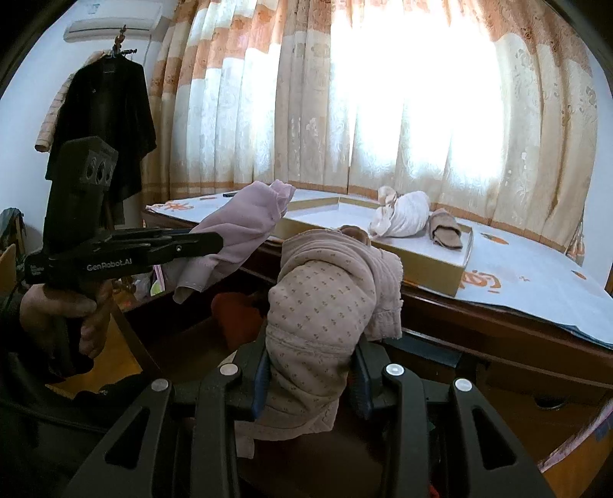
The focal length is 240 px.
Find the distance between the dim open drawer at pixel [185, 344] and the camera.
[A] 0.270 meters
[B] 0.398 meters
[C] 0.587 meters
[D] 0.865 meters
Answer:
[A]
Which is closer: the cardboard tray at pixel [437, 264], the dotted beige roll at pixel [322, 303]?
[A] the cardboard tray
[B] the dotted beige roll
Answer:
[B]
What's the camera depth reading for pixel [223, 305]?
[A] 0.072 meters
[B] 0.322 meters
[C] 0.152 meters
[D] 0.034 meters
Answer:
[B]
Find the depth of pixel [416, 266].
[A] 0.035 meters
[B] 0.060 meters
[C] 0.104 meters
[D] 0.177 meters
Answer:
[D]
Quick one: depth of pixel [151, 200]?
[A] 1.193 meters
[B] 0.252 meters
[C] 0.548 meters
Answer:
[A]
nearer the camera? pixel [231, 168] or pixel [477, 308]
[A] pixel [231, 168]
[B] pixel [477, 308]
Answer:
[B]
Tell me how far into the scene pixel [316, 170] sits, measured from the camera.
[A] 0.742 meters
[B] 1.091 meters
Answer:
[A]
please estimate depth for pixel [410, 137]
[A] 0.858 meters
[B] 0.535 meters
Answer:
[B]
